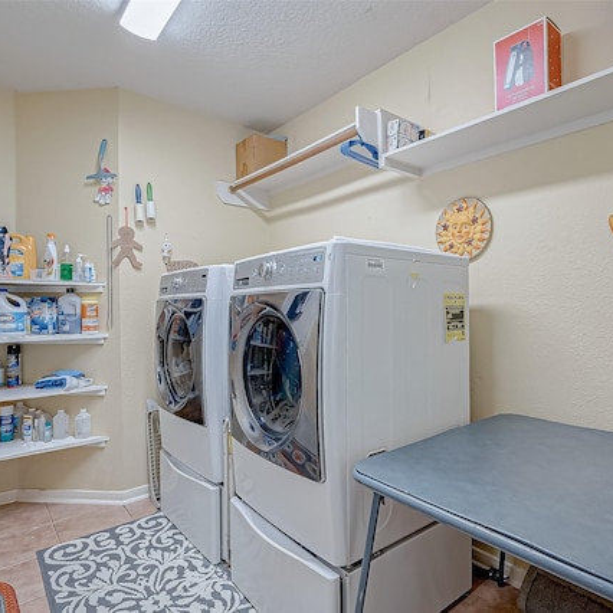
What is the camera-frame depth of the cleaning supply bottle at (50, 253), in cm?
242.4
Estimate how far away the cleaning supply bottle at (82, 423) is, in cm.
249.4
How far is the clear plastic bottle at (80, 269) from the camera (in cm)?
248.4
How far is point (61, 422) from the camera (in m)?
2.467
